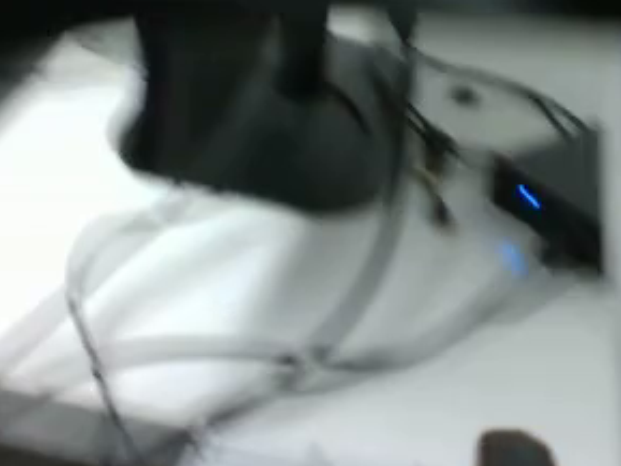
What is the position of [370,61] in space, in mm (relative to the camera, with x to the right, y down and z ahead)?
(39, -111, 831)

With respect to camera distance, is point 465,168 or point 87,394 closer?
point 87,394

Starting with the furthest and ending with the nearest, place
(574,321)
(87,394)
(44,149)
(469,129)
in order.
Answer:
1. (469,129)
2. (44,149)
3. (574,321)
4. (87,394)

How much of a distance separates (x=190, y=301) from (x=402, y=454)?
0.134 meters

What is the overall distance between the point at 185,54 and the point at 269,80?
17.1 cm

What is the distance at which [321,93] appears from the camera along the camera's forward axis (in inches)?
30.82

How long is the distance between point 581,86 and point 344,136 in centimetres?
20.0

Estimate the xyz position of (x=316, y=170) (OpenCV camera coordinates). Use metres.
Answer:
(0.003, -0.034, 0.713)

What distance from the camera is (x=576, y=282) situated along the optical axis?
66.4 centimetres

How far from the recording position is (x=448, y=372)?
593 mm

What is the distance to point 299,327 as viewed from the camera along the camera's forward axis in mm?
611

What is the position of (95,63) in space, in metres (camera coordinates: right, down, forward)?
(-0.133, -0.105, 0.803)

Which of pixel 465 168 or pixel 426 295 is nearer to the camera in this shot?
pixel 426 295

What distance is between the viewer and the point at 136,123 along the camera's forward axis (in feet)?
1.982

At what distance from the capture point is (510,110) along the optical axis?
81.7 centimetres

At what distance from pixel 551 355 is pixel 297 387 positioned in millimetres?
125

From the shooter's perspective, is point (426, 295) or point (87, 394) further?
point (426, 295)

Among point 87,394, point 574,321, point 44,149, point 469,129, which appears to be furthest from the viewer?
point 469,129

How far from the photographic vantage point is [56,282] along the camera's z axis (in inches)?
24.34

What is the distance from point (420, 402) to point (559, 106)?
32.1 centimetres

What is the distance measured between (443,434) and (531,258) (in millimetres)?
153

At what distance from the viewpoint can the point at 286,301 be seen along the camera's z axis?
62.6 cm

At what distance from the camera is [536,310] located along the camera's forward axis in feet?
2.101
